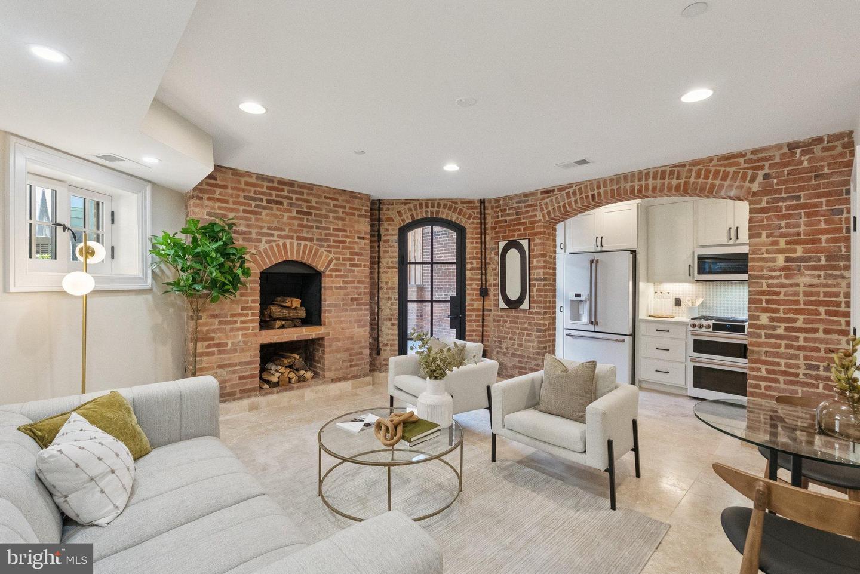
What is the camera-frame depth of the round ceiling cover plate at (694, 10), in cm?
152.9
